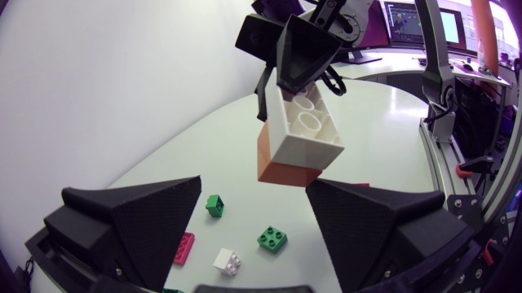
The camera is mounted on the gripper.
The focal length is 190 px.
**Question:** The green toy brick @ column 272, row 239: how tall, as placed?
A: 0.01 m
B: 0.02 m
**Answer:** B: 0.02 m

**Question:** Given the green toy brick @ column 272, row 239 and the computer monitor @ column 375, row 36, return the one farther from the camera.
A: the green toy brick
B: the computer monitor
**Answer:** B: the computer monitor

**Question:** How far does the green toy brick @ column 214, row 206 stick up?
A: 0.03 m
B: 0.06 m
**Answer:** A: 0.03 m

